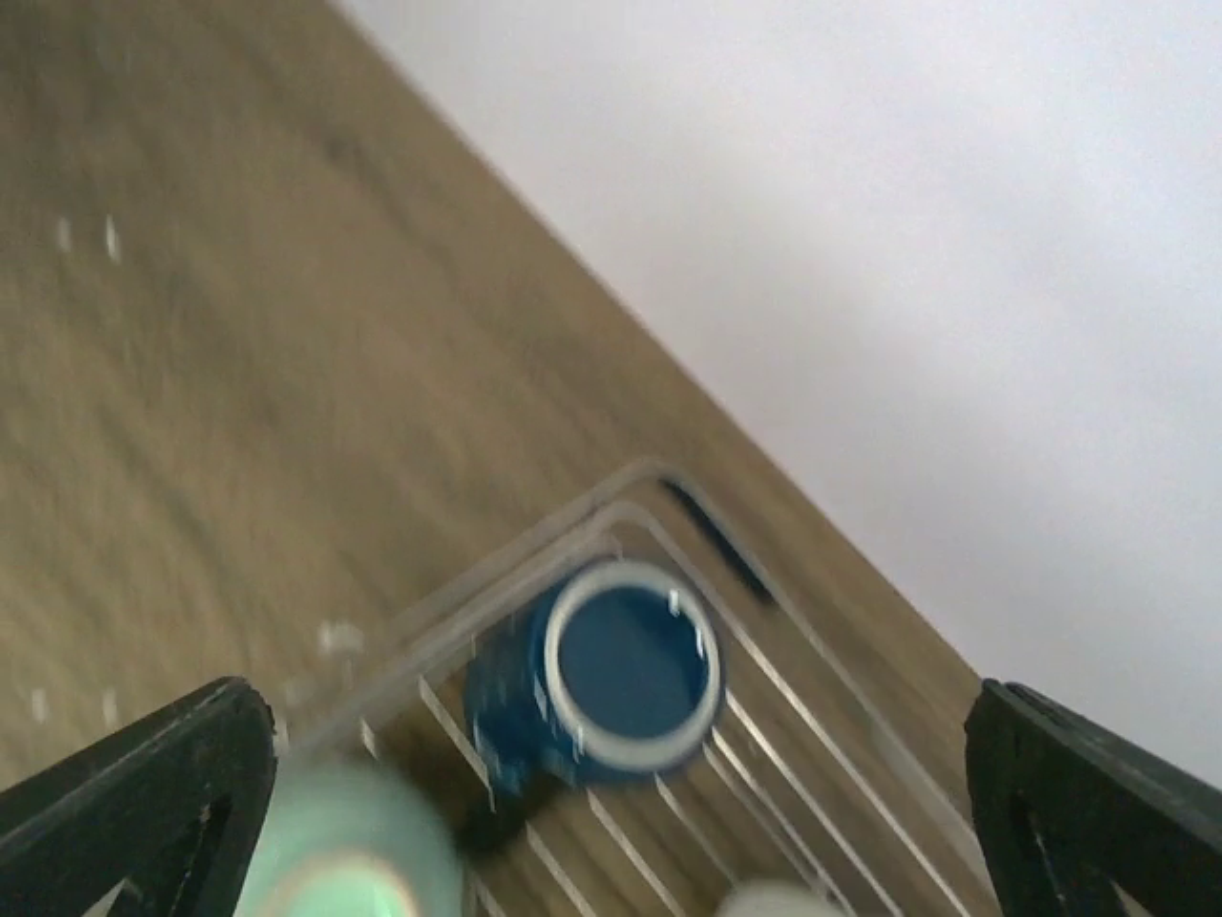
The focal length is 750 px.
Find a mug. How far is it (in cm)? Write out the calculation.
Position in the image: (596, 686)
Endpoints: (579, 570), (605, 782)
Span in pixels = sqrt((605 - 579)^2 + (782 - 570)^2) = 214 px
Real span: about 7.5 cm
Distance from the camera = focal length * real span / span in pixels = 750 * 7.5 / 214 = 26.3 cm
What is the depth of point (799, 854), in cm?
39.0
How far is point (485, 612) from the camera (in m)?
0.37
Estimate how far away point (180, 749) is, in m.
0.08
